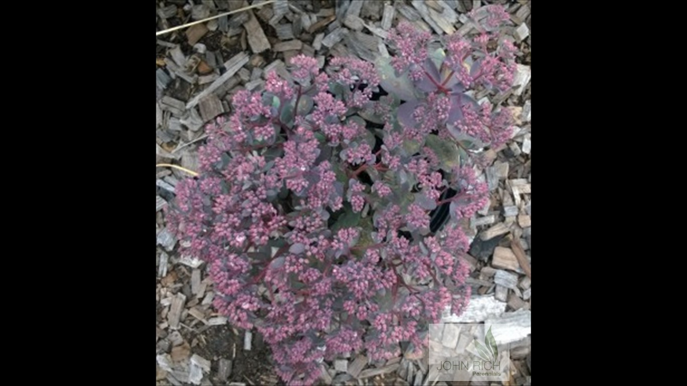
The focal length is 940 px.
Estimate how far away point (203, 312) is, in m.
0.923
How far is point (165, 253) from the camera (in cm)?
92.5
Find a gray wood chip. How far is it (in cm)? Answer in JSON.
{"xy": [476, 310], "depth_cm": 92.7}
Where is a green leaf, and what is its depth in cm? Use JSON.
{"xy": [394, 80], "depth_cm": 80.5}
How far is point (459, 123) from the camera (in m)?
0.772
